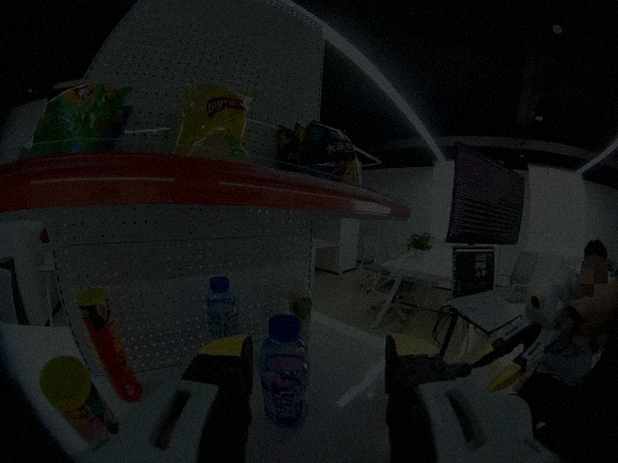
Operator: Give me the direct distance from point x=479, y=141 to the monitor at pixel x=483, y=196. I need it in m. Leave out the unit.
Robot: 3.34
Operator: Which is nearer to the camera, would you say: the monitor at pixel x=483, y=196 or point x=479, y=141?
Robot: monitor at pixel x=483, y=196
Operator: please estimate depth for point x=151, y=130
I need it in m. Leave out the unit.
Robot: 0.30
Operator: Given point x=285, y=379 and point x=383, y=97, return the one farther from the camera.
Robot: point x=383, y=97
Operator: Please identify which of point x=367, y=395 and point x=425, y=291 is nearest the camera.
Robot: point x=367, y=395
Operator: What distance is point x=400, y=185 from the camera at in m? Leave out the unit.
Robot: 4.62
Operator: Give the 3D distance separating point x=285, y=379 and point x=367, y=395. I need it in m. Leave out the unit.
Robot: 0.22
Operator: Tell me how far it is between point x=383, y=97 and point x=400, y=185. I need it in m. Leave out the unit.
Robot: 2.53
